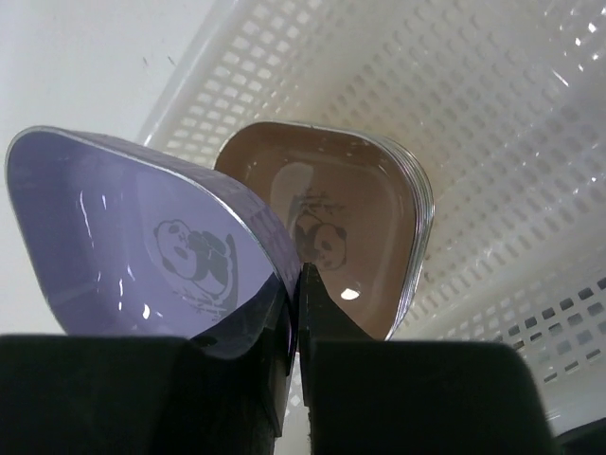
end effector to the purple plate near [123, 237] axial:
1.3 inches.
jaw tips to the brown plate near [350, 227] forward along the gripper's pointing direction:
3.0 inches.
the purple plate near [123, 237] left/right of gripper:
Left.
left or right from the jaws to the brown plate near [350, 227]:
Right.
